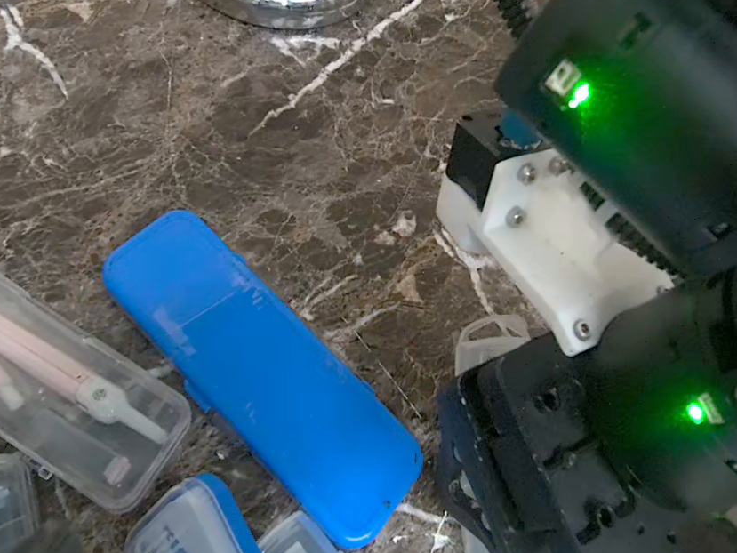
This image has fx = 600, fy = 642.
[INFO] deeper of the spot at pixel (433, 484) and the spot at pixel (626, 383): the spot at pixel (433, 484)
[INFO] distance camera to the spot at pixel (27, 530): 23 centimeters
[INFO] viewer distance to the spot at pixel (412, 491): 27 centimeters
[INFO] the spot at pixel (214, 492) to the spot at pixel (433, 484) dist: 10 centimeters
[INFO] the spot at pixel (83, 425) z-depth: 24 centimeters
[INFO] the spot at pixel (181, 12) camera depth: 35 centimeters
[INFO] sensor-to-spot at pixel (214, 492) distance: 21 centimeters
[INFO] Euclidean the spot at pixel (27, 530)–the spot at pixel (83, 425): 4 centimeters
